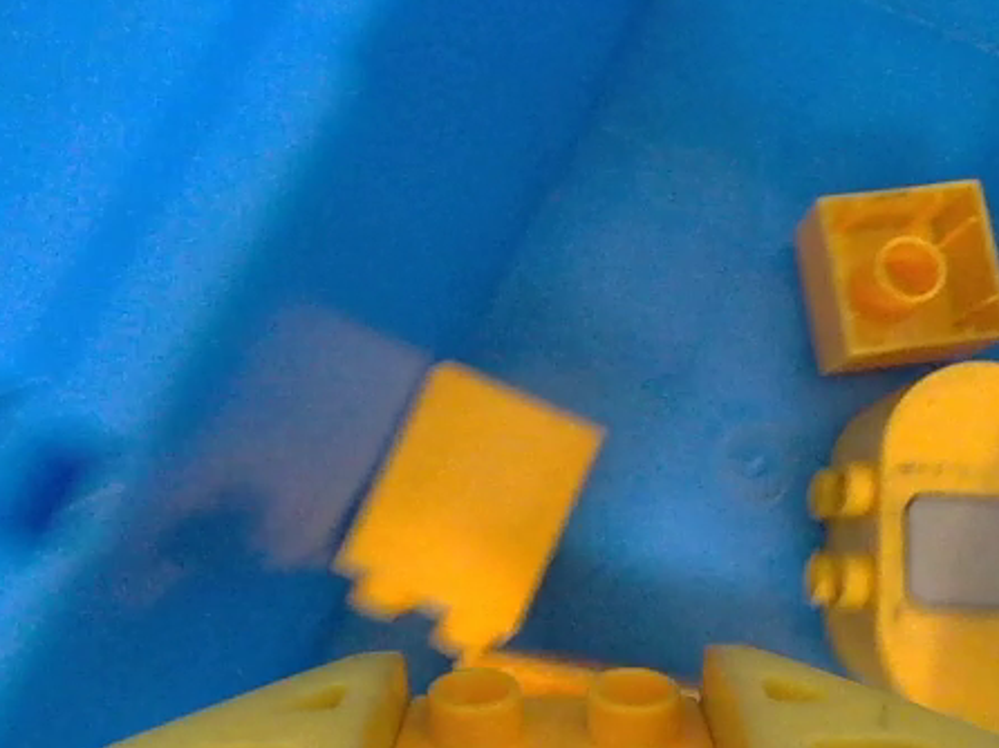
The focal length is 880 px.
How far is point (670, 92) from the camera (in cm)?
19.6
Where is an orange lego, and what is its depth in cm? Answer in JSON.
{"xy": [903, 283], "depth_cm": 17.1}
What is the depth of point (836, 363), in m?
0.17
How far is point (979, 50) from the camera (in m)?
0.19
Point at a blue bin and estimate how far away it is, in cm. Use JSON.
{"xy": [236, 126], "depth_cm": 7.9}
